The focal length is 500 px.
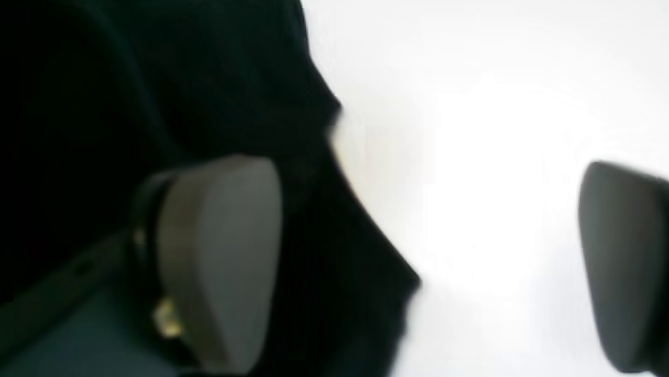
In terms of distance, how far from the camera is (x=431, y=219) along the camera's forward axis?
5.63 inches

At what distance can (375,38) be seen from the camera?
6.13 inches

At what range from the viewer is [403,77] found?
0.15 m

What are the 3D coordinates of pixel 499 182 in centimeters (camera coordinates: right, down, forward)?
(4.8, -0.2, 14.2)

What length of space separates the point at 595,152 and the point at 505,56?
0.04 meters

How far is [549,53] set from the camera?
0.482 ft

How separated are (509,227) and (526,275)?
0.048 ft

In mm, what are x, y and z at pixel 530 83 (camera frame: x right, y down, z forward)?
(59, -32, 146)

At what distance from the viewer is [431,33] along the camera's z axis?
0.15m

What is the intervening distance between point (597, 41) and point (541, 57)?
0.74 inches

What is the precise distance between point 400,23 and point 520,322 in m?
0.10

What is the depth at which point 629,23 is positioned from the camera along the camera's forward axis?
0.15 m

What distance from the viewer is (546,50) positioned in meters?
0.15

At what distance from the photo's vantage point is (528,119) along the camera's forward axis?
0.14 metres

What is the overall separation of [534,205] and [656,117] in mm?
46

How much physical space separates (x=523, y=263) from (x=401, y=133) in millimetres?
52

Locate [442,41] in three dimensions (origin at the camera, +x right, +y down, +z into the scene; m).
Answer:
(0.033, -0.045, 0.153)

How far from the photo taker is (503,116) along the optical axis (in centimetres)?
14.5
